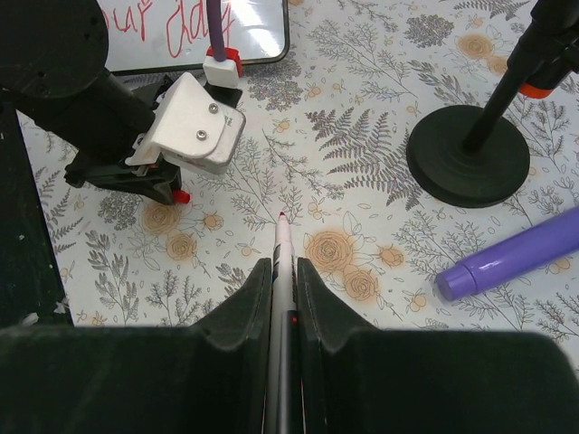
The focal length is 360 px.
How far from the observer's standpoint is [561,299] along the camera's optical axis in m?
0.294

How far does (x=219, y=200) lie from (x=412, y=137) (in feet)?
0.673

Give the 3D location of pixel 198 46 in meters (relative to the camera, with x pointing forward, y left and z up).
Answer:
(0.399, 0.103, 0.197)

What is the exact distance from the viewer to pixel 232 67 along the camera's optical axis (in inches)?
7.82

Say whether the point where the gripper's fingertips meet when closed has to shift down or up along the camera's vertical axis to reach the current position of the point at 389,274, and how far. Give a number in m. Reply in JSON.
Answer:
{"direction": "down", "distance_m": 0.028}

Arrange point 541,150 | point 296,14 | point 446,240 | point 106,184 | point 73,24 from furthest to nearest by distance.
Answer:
point 296,14 > point 541,150 > point 446,240 > point 106,184 > point 73,24

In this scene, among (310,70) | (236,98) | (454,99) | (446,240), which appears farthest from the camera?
(310,70)

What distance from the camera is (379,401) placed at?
0.032 m

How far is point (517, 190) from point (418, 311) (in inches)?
6.18

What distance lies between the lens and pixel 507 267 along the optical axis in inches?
11.01

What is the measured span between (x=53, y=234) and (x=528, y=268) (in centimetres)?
43.7

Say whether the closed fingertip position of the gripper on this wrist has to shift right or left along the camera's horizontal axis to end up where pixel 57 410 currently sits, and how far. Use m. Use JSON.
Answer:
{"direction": "left", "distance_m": 0.018}

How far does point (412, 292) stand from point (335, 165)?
0.146 m

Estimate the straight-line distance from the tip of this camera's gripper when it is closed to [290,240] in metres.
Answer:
0.024

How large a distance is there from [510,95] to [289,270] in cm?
24.1

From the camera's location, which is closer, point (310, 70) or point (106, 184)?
point (106, 184)

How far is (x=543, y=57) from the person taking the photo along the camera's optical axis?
0.758 ft

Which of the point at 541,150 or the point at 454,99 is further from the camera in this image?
the point at 454,99

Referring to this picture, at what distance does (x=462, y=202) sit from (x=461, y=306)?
9.6 cm

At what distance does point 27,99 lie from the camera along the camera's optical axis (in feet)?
0.678

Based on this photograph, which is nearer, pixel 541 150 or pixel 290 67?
pixel 541 150

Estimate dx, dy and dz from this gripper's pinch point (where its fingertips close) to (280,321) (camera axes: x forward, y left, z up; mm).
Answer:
(-38, 2, -12)

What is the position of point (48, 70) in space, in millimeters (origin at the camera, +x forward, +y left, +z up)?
(149, 102, 64)

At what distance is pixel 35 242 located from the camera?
35.6cm

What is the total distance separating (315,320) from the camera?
83 millimetres

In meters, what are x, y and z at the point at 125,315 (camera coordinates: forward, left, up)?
(0.317, 0.148, -0.084)

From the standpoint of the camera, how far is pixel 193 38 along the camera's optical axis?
0.397m
